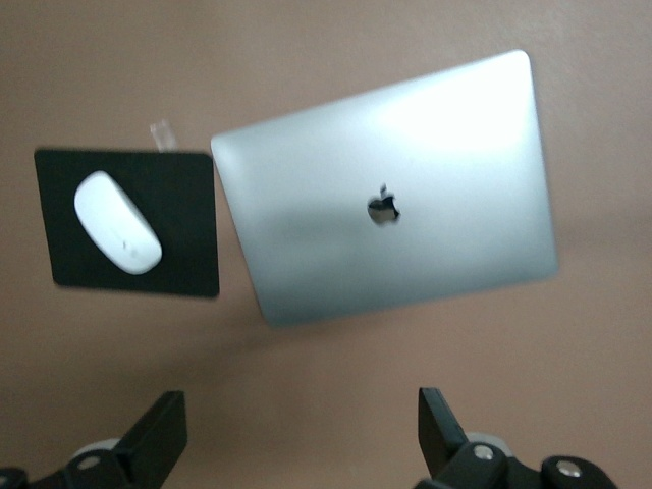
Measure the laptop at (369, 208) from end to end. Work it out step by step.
True size ≈ 30.3 cm
Opposite edges: (241, 245), (543, 160)
Apparent size = √((543 − 241)² + (245 − 160)²) = 314 px
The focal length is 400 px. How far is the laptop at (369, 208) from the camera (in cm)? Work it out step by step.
Distance from the camera = focal length × true size ÷ apparent size = 400 × 30.3 ÷ 314 = 38.6 cm
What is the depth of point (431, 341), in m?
0.420
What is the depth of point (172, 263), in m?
0.438
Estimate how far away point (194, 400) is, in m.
0.480
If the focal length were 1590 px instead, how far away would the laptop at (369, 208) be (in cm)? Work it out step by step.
Distance from the camera = focal length × true size ÷ apparent size = 1590 × 30.3 ÷ 314 = 153.4 cm
